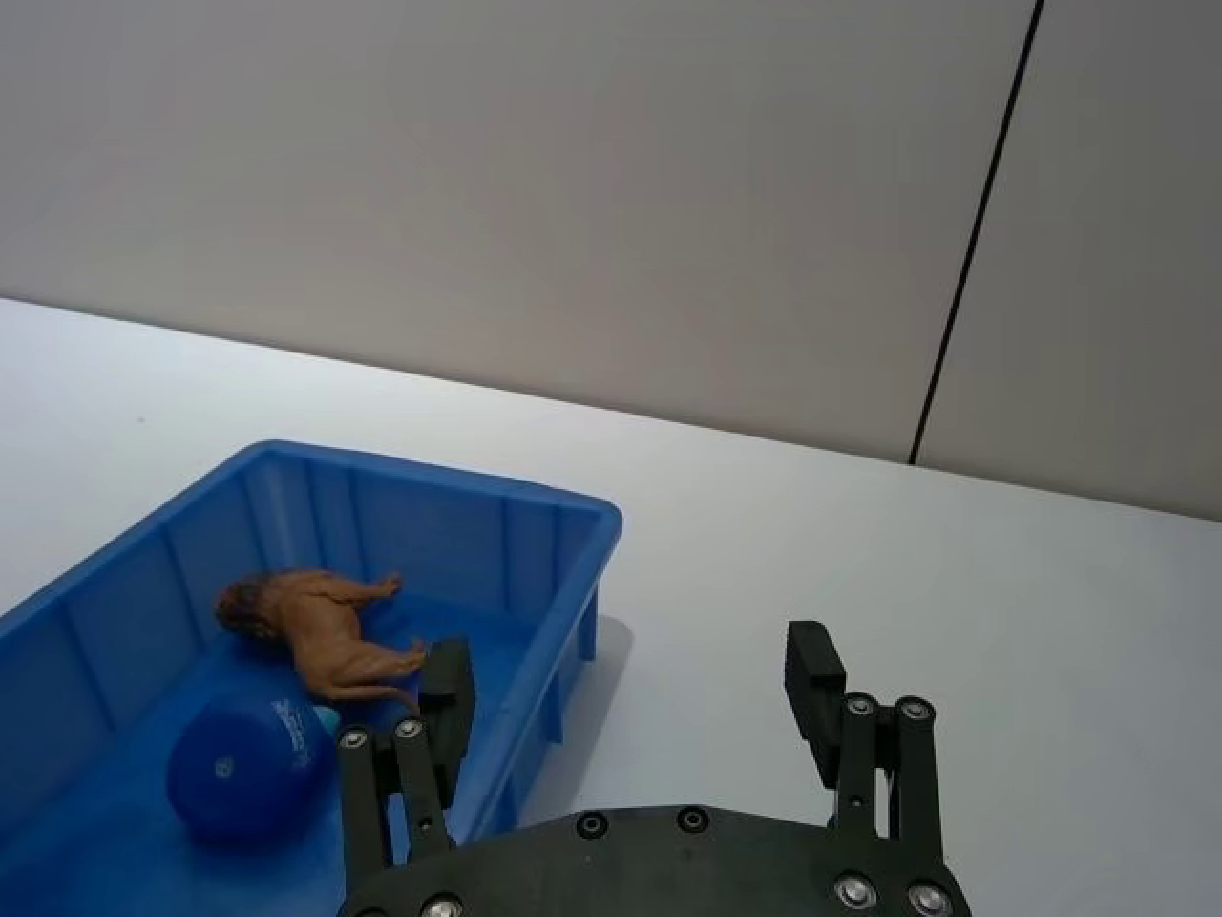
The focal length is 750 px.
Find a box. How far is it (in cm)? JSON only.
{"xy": [566, 516], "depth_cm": 31.4}
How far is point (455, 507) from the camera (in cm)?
32.7
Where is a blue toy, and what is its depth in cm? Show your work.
Position in the image: (237, 763)
Opposite edges: (195, 718), (294, 808)
Span in pixels = sqrt((294 - 195)^2 + (808 - 718)^2) = 134 px
Actual span: about 4.4 cm
Distance from the camera = focal length * actual span / span in pixels = 750 * 4.4 / 134 = 24.6 cm
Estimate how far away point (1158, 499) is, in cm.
47.3
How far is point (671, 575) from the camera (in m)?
0.39
